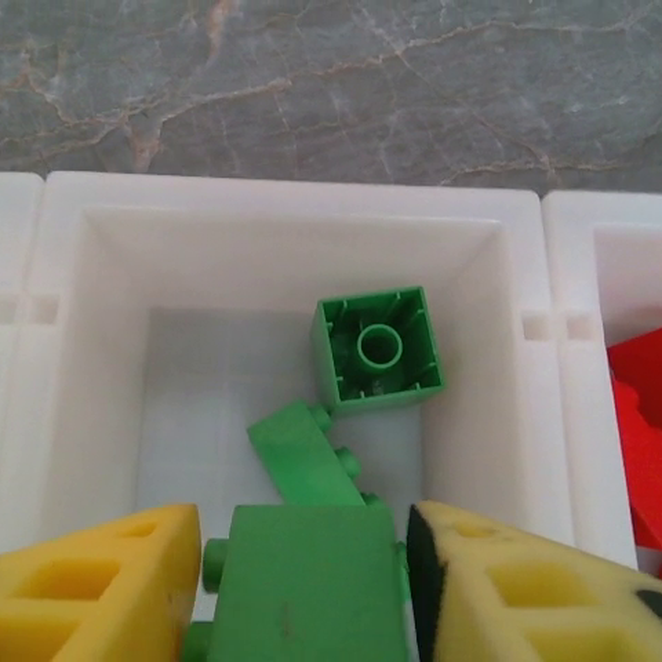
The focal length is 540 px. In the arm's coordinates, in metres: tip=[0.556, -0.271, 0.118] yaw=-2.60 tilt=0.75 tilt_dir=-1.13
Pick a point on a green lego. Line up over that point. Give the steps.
Green lego: pixel (305, 578)
Going straight down, the gripper lands at: (295, 533)
Offset right in the image ≈ 0.000 m
Offset up in the image ≈ -0.006 m
Image right, in the arm's axes = (cos(yaw), sin(yaw)) = (cos(-2.60), sin(-2.60)) = (-0.857, -0.516)
Image up, in the arm's axes = (-sin(yaw), cos(yaw)) = (0.516, -0.857)
Move = offset right × image right + offset up × image up = 0.000 × (-0.857, -0.516) + (-0.006) × (0.516, -0.857) = (-0.003, 0.005) m
Target = tip + move = (0.556, -0.271) + (-0.003, 0.005) = (0.553, -0.266) m
Length of the move = √((-0.003)² + 0.005²) = 0.006 m
Lined up before the move (within 0.02 m)? 0.006 < 0.02, so yes
